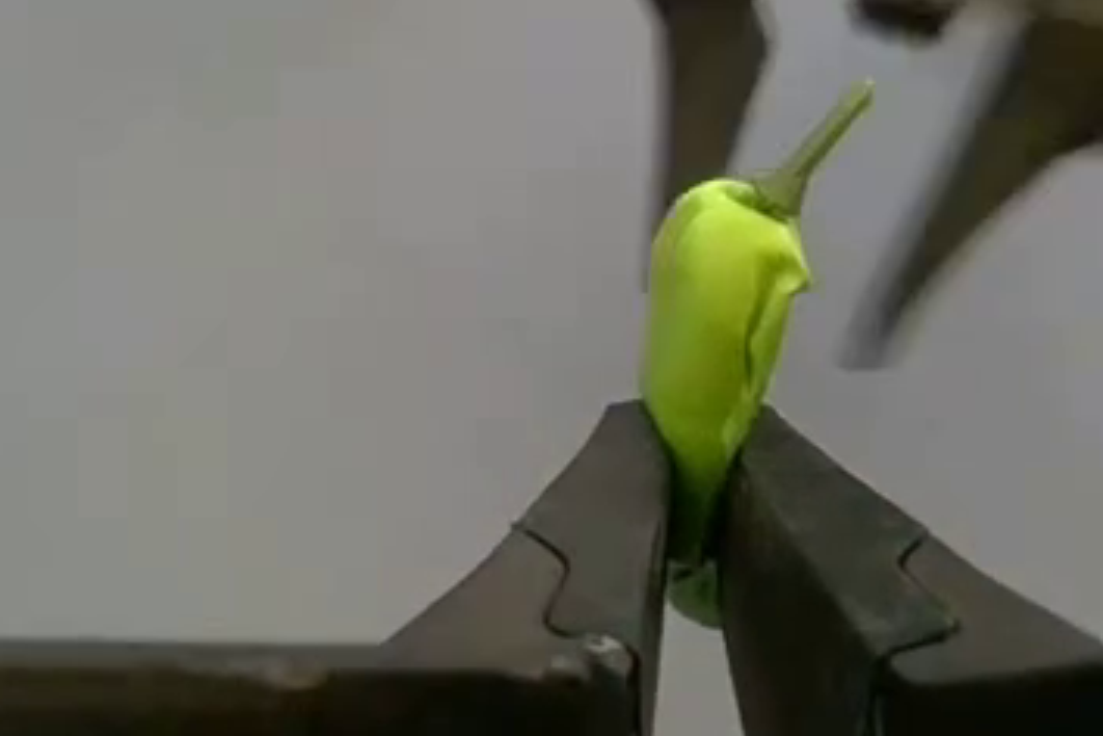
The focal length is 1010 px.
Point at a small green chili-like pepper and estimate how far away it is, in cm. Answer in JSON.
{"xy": [733, 276], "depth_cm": 9.4}
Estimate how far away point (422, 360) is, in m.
0.32
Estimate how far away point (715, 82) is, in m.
0.24
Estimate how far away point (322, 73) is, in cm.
37.6
